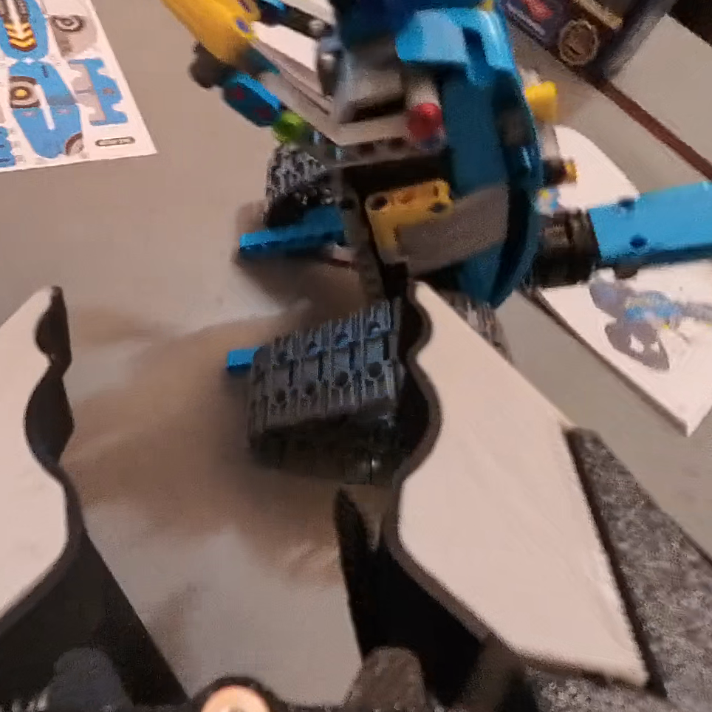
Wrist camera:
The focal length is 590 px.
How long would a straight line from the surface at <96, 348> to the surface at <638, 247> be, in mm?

Close to 201 mm.

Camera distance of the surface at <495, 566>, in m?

Close to 0.074 m.

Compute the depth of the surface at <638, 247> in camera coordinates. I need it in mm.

Its depth is about 208 mm.

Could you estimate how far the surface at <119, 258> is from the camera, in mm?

Somewhere near 262 mm.

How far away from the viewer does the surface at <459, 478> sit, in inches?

Its depth is about 3.4 in.

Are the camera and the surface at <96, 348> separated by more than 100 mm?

Yep

